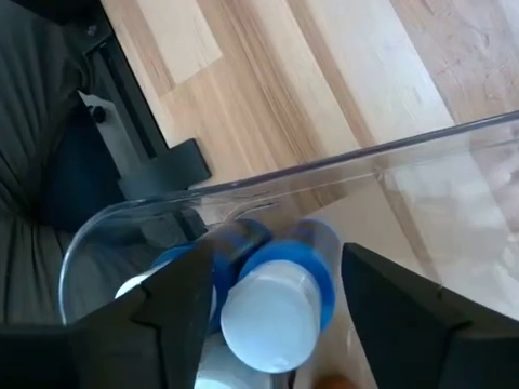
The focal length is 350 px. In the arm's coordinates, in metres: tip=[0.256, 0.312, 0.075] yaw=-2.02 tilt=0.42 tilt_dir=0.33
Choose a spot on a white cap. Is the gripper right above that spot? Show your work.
White cap: at (271, 308)
Where the gripper would land: (279, 255)
Gap right in the image: about 0.003 m
Gap up in the image: about -0.010 m
Image right, in the arm's axes = (cos(yaw), sin(yaw)) = (cos(-2.02), sin(-2.02)) = (-0.434, -0.901)
Image up, in the arm's axes = (-sin(yaw), cos(yaw)) = (0.901, -0.434)
Move = gap right * image right + gap up * image up = 0.003 * (-0.434, -0.901) + (-0.010) * (0.901, -0.434) = (-0.010, 0.002) m
Goal = tip + move = (0.256, 0.312) + (-0.010, 0.002) = (0.246, 0.314) m
Distance to move = sqrt((-0.010)^2 + 0.002^2) = 0.010 m
Lined up (within 0.02 m)? 0.010 < 0.02, so yes
